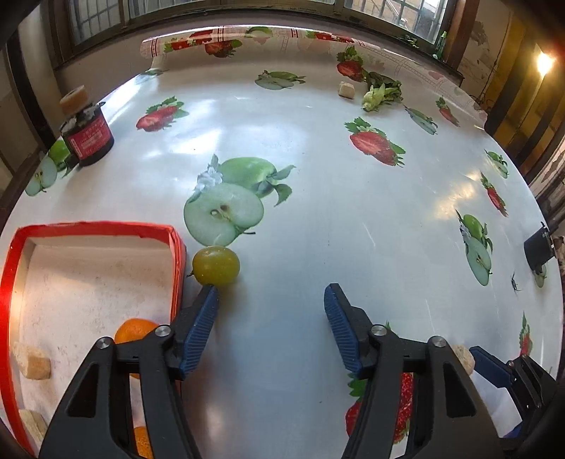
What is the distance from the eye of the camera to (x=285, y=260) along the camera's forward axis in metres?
0.142

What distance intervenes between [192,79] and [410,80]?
0.455 m

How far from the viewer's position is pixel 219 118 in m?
0.221

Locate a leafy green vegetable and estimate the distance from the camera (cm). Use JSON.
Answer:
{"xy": [380, 94], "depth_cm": 25.3}

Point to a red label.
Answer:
(88, 136)

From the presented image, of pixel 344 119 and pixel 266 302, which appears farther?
pixel 344 119

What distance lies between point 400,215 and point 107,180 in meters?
0.283

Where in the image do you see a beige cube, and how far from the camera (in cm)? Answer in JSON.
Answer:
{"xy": [345, 89], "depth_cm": 26.7}

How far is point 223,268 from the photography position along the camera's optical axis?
0.400 ft

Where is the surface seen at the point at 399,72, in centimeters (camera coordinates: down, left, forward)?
(-34.6, -27.8, 31.6)

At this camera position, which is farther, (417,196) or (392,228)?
(417,196)

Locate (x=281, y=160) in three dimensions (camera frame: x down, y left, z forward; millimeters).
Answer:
(-65, -9, 189)

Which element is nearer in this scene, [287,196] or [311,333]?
[311,333]

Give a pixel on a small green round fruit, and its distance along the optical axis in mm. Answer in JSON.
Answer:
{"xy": [215, 266], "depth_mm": 121}

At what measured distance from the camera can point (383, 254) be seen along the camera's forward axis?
0.149m

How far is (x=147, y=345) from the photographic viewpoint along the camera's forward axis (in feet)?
0.207

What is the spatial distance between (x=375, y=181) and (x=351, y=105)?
161 millimetres

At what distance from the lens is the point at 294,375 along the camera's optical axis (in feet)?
0.349

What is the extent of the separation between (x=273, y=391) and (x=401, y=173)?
228 mm

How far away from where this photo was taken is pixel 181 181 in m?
0.171

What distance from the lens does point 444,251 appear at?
0.505 ft
